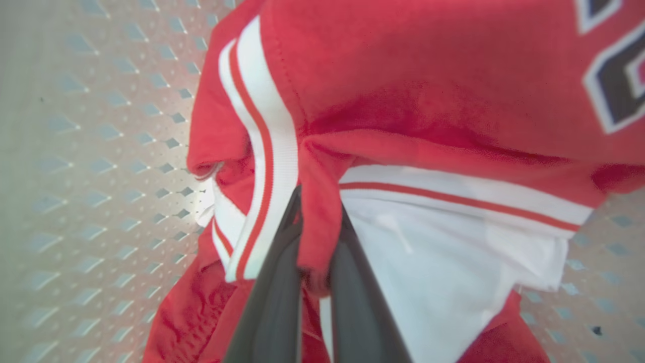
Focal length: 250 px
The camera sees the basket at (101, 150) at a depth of 9.2 centimeters.
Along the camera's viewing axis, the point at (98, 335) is 10.0 centimeters out.
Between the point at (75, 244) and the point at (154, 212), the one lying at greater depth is the point at (154, 212).
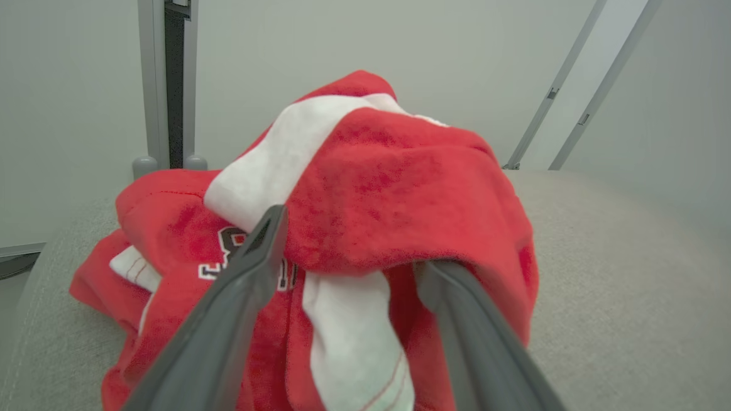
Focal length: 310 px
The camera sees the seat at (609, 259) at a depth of 35.5 centimeters.
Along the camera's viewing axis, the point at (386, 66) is 65.3 centimeters out.
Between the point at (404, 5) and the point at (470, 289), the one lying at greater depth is the point at (404, 5).
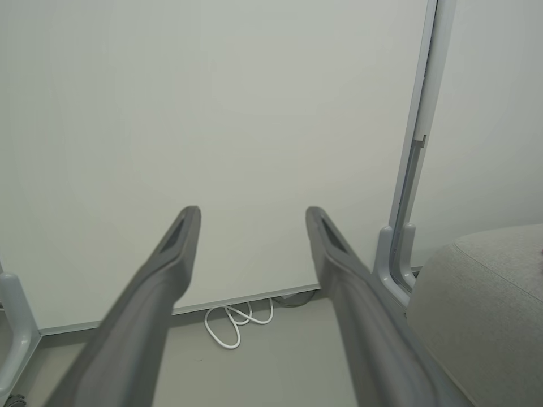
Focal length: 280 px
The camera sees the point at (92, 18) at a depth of 45.3 centimeters.
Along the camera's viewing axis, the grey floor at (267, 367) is 66.4 centimeters out.
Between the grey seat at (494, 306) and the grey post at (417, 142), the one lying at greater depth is the grey post.
